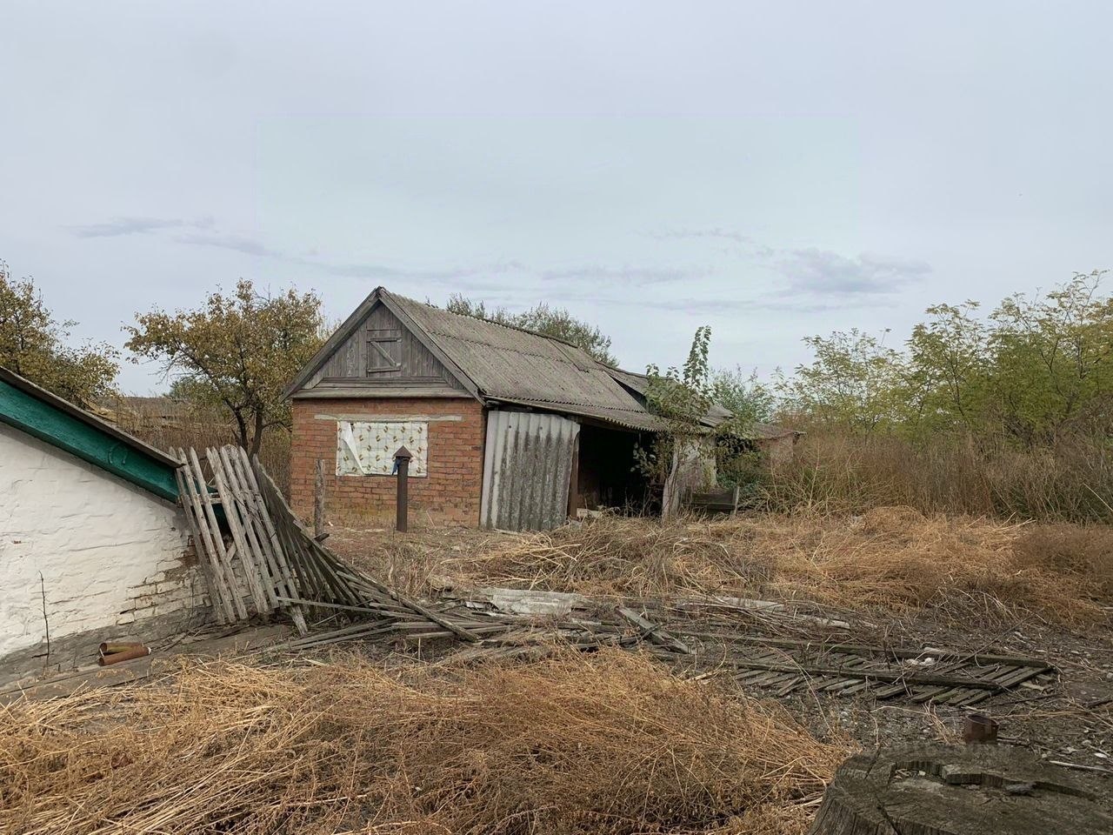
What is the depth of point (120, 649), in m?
6.24
